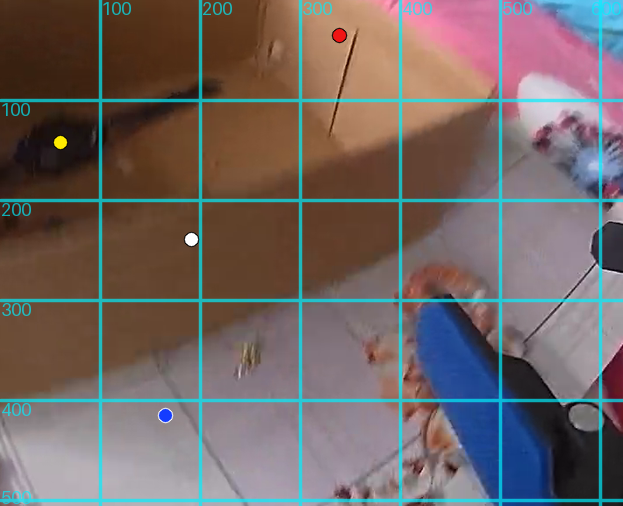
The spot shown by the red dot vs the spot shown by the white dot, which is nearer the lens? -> the spot shown by the white dot
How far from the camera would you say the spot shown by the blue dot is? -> about 0.235 m
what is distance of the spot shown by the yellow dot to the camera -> about 0.307 m
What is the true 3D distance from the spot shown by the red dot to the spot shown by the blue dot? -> about 0.261 m
